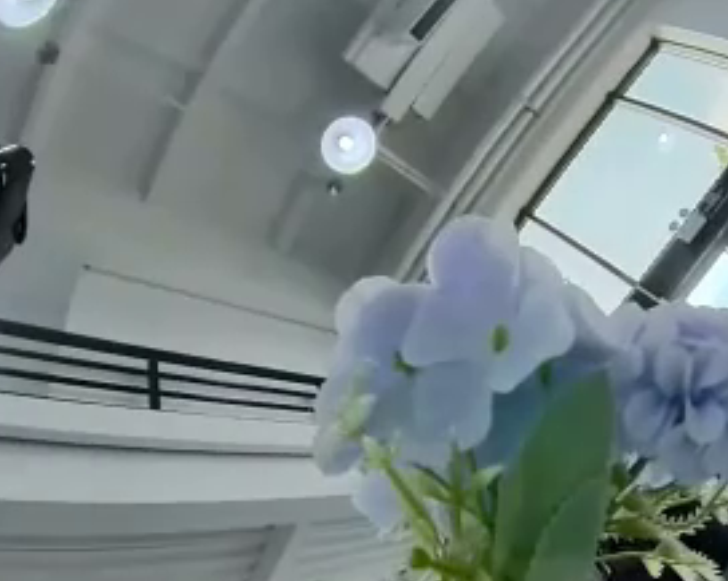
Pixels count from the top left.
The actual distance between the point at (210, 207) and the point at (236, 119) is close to 3.1 ft.
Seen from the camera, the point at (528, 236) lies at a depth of 13.7 ft.
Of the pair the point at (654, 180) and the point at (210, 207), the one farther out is the point at (210, 207).
